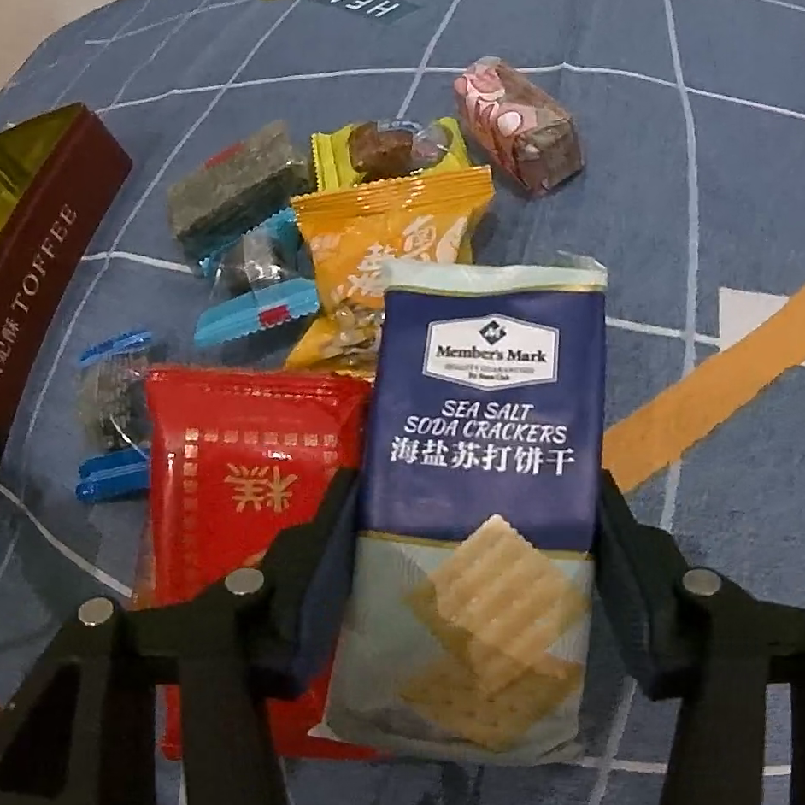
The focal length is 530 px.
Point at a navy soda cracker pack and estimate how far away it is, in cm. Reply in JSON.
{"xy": [464, 638], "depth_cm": 9.1}
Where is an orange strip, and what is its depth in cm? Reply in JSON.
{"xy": [687, 411], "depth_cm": 14.1}
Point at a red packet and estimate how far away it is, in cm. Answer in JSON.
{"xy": [246, 457], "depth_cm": 12.0}
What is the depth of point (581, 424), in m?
0.11
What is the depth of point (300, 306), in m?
0.16
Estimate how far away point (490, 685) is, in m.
0.09
